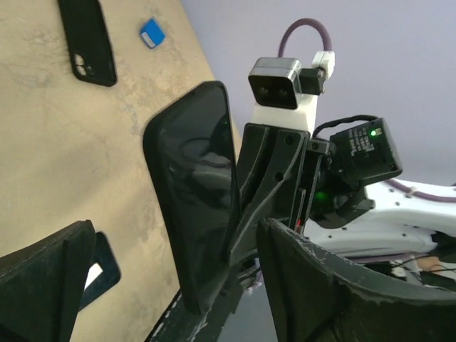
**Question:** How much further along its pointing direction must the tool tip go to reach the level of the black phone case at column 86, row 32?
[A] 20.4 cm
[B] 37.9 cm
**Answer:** B

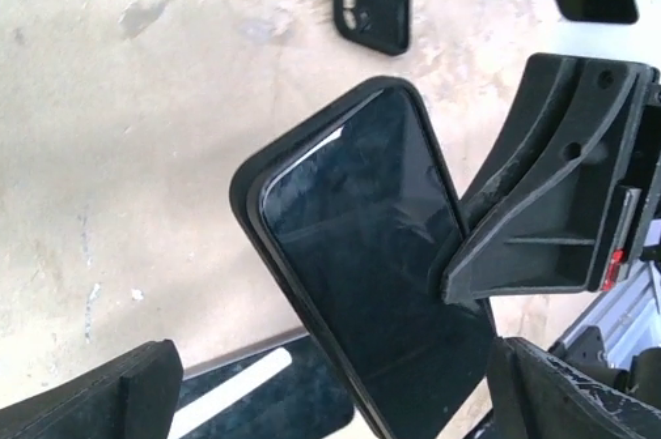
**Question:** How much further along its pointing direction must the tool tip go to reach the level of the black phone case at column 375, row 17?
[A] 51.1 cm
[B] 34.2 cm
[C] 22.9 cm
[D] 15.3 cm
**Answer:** B

